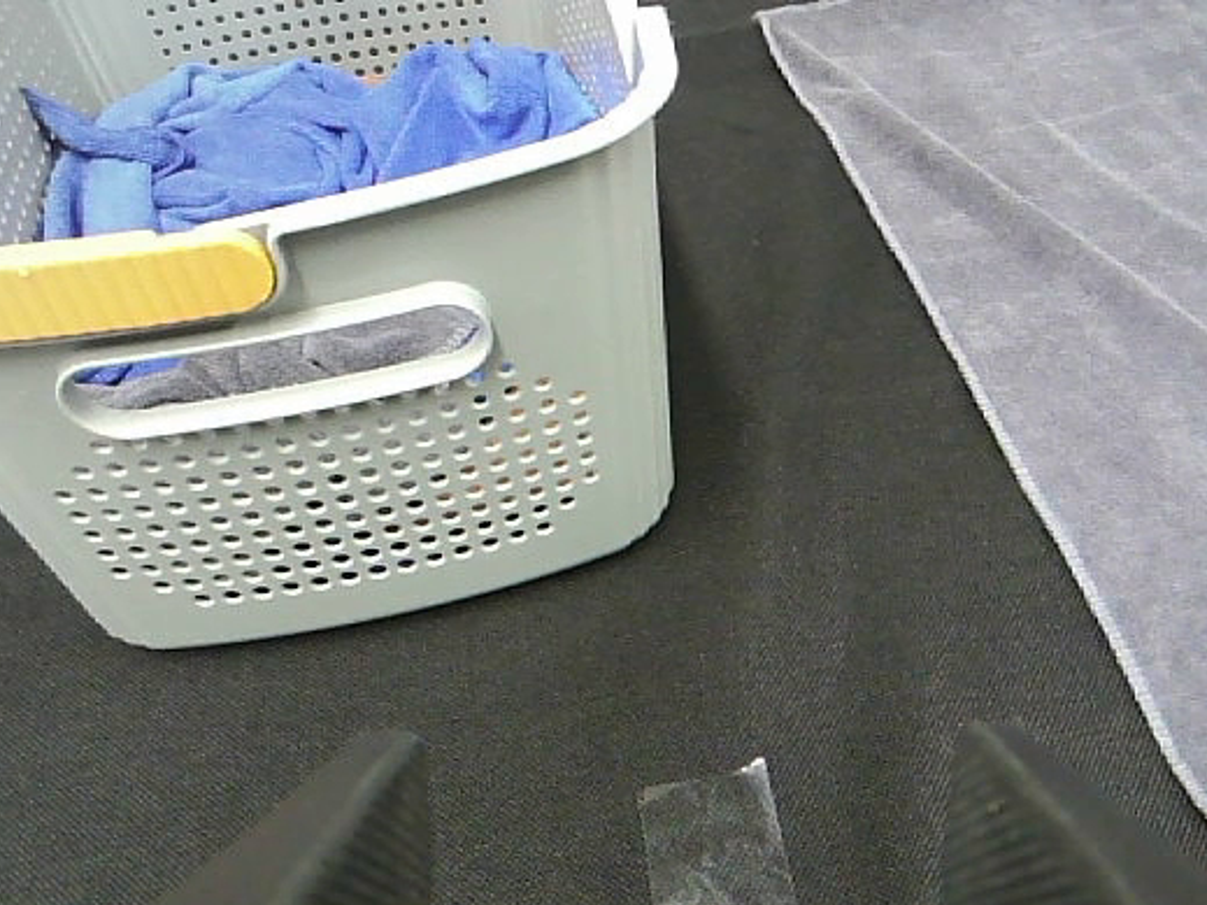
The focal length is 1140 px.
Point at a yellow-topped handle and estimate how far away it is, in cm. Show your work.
Location: (117, 280)
Opposite edges: (103, 235), (112, 332)
Apparent span = sqrt((112 - 103)^2 + (332 - 235)^2) = 97 px
Real span ≈ 2.5 cm
Depth = focal length * real span / apparent span = 1140 * 2.5 / 97 = 29.4 cm
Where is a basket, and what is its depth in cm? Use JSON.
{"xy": [498, 464], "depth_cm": 39.8}
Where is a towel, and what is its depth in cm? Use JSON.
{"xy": [1150, 208], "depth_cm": 58.2}
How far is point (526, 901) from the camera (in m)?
0.37
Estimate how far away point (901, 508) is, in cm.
46.7
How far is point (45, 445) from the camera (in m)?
0.35
